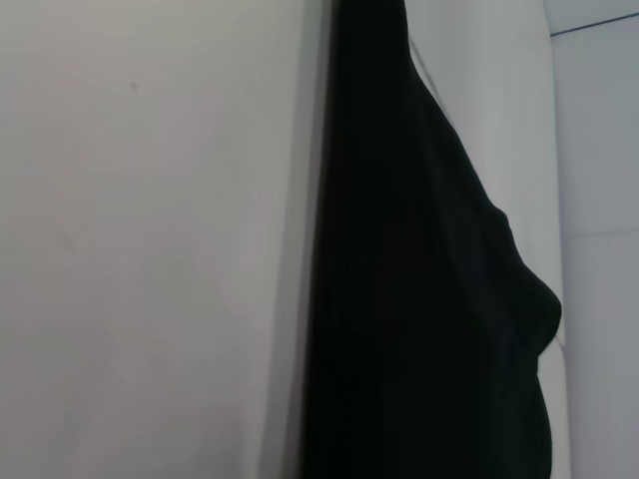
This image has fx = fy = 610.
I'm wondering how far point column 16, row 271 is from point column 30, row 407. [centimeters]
about 3 cm
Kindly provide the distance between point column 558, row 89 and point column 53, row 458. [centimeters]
about 105 cm
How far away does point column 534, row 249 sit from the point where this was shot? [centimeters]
about 70 cm
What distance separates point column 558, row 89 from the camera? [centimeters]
about 102 cm
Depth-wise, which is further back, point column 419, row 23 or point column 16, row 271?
point column 419, row 23
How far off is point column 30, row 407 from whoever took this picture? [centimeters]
about 12 cm
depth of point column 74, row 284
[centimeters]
about 13 cm
